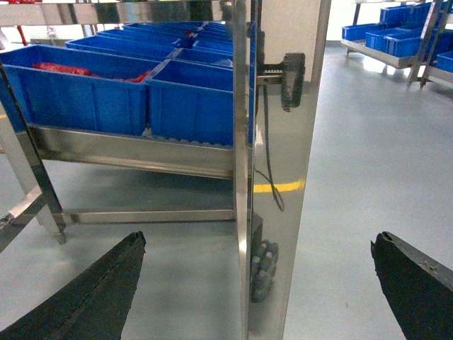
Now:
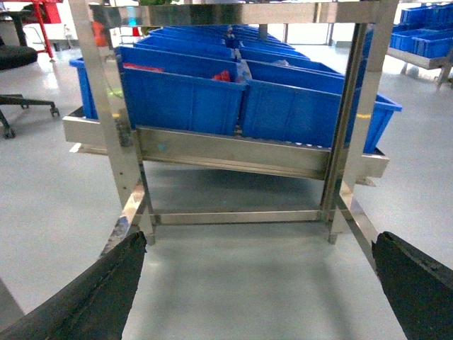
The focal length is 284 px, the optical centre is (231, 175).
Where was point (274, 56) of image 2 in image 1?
[223, 56]
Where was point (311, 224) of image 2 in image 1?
[229, 224]
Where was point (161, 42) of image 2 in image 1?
[106, 41]
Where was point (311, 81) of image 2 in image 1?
hidden
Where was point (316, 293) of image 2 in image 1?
[208, 293]
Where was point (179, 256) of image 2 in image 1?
[85, 256]
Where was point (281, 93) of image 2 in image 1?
[181, 92]
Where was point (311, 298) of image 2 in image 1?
[202, 298]
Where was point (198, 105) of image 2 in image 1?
[100, 105]
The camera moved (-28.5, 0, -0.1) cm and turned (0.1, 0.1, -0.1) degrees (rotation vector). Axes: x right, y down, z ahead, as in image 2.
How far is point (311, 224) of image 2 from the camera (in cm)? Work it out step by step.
In image 1: (229, 224)
Lens distortion: small
With the camera's turn undone = (229, 224) rotated by (-0.1, -0.1, 0.1) degrees = (228, 225)
Disparity in x = 228 - 311 = -83 px
Pixels from centre = 228 - 231 = -3 px
Depth = (focal length * move right - pixels from centre * move ahead) / disparity = (284 * (-28.5) - (-3) * (-0.1)) / (-83) = (-8094 - 0.3) / (-83) = -8094.3 / (-83) = 97.5 cm
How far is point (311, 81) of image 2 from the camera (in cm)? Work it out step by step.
In image 1: hidden, so can't triangulate
Depth by eye ~ 111.2 cm
